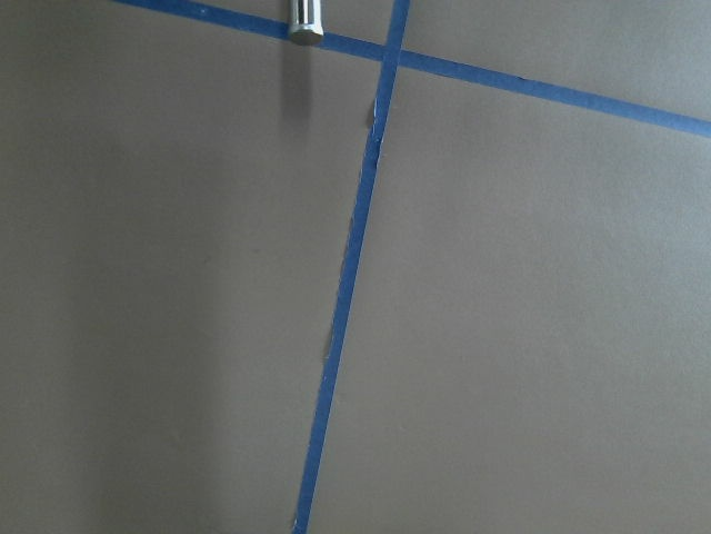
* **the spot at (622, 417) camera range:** 380 millimeters
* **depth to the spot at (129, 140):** 319 millimeters
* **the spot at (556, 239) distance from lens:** 357 millimeters
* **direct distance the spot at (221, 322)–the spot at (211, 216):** 69 millimeters
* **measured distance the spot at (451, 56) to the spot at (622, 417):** 287 millimeters
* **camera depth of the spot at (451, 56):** 334 millimeters
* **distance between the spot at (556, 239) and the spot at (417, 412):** 155 millimeters
